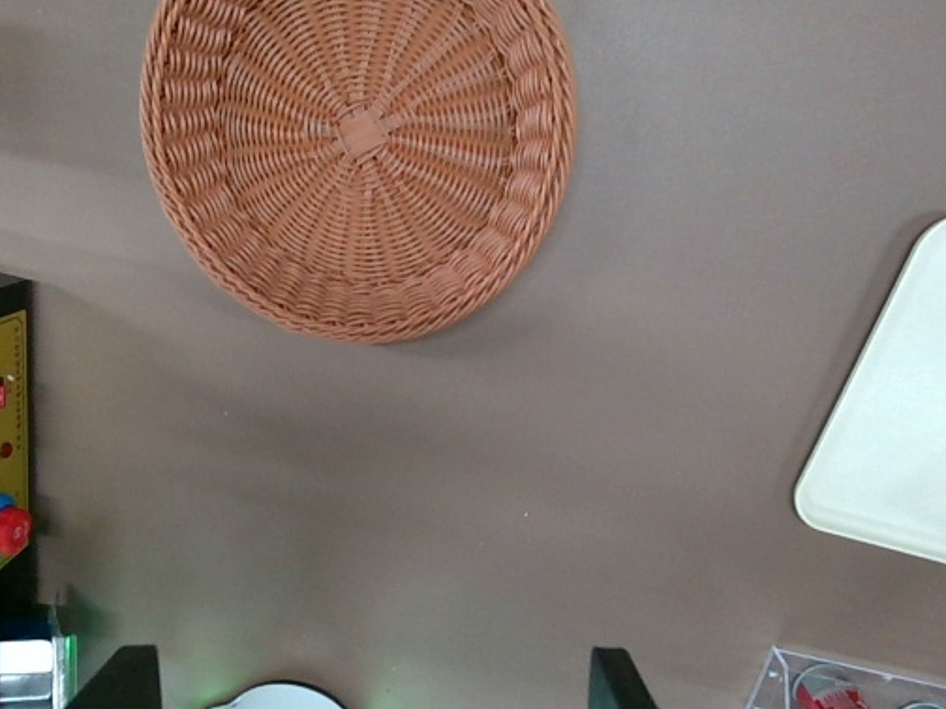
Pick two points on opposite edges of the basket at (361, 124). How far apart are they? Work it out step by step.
Actual size ≈ 28.8 cm
Edges: (147, 153), (571, 153)
Size in the image = 571 − 147 = 424 px
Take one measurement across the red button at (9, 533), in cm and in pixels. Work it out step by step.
Actual size ≈ 4.0 cm
Edges: (3, 554), (18, 507)
Size in the image = √((18 − 3)² + (554 − 507)²) = 49 px
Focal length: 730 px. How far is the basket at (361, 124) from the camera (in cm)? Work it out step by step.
Distance from the camera = focal length × actual size ÷ size in the image = 730 × 28.8 ÷ 424 = 49.6 cm
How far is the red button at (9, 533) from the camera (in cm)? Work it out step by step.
Distance from the camera = focal length × actual size ÷ size in the image = 730 × 4.0 ÷ 49 = 59.6 cm
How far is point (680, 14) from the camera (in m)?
0.488
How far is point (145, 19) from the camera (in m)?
0.519
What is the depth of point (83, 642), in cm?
73.6
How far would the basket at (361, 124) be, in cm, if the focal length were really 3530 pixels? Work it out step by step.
Distance from the camera = focal length × actual size ÷ size in the image = 3530 × 28.8 ÷ 424 = 239.8 cm
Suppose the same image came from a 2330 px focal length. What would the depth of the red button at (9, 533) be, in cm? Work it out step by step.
Distance from the camera = focal length × actual size ÷ size in the image = 2330 × 4.0 ÷ 49 = 190.2 cm
